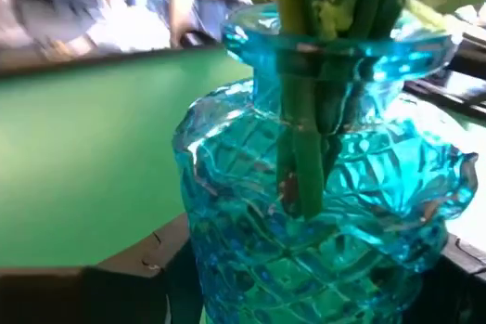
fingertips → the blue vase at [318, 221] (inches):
2.0
